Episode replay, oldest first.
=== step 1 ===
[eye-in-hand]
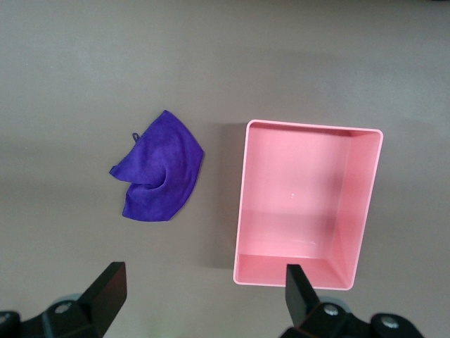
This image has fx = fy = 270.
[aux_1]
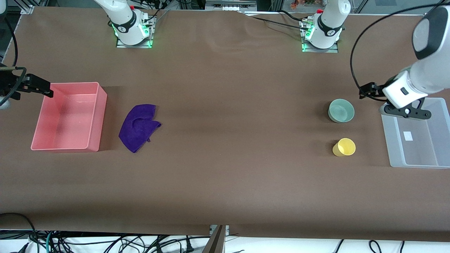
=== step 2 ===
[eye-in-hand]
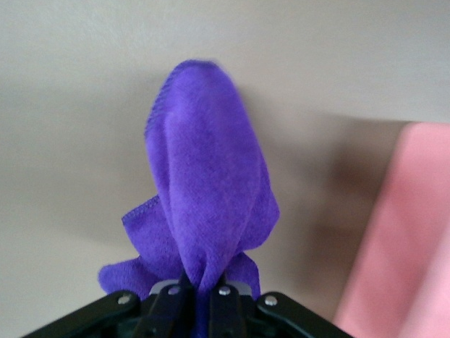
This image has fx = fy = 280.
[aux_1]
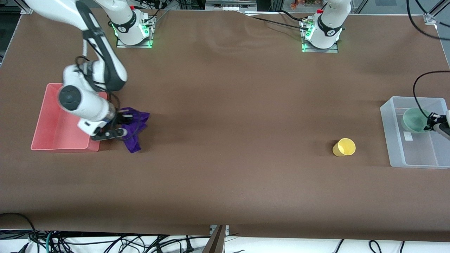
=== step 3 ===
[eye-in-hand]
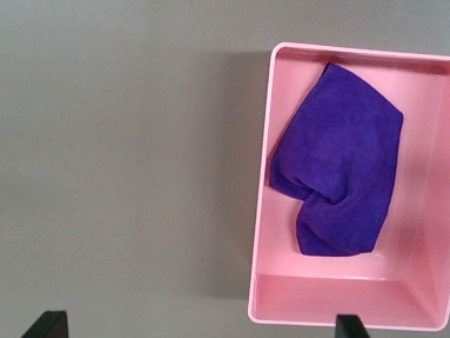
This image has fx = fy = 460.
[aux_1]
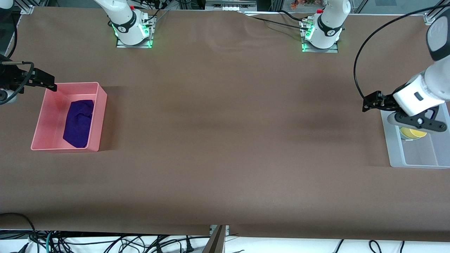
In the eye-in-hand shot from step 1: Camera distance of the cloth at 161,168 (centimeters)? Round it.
around 56cm
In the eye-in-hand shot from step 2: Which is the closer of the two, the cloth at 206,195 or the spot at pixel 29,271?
the cloth at 206,195
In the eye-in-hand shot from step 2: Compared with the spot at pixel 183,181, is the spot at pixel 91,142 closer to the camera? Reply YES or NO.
NO
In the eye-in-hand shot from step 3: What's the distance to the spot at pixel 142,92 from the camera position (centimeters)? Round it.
around 56cm
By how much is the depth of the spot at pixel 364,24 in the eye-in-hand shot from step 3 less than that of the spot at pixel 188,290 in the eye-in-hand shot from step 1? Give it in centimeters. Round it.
11cm
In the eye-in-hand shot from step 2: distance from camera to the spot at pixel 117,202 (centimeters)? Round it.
around 28cm
